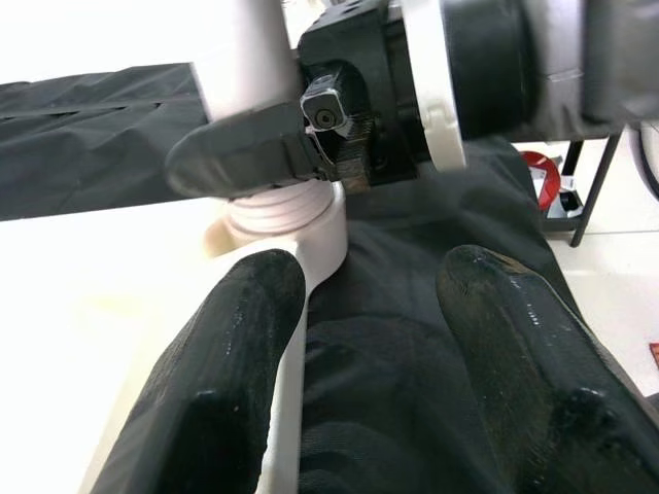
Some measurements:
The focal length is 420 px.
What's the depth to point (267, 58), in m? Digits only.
0.141
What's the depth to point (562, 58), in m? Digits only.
0.104
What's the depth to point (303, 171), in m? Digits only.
0.138
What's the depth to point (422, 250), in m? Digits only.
0.212
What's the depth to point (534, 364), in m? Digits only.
0.059
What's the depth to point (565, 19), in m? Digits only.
0.101
